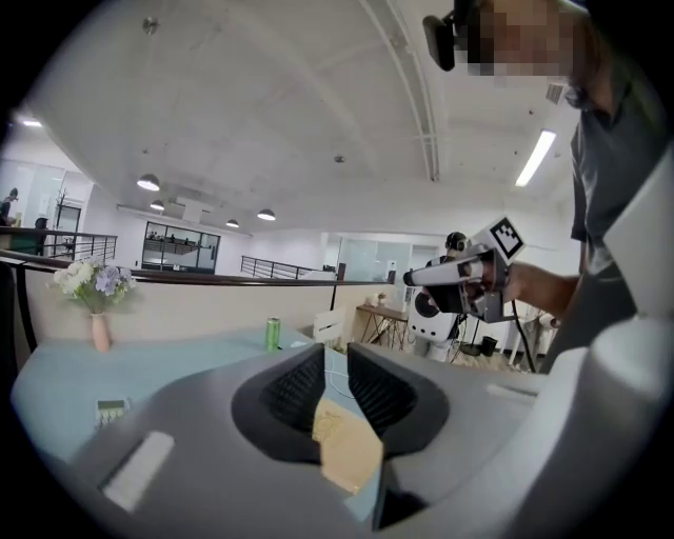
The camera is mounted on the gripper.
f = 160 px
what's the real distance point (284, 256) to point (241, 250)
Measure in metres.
1.92 meters
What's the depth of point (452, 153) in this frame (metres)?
2.14 meters
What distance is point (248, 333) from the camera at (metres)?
0.69 meters
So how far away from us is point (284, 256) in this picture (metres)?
5.15 meters
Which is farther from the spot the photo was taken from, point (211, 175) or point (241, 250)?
Point (241, 250)
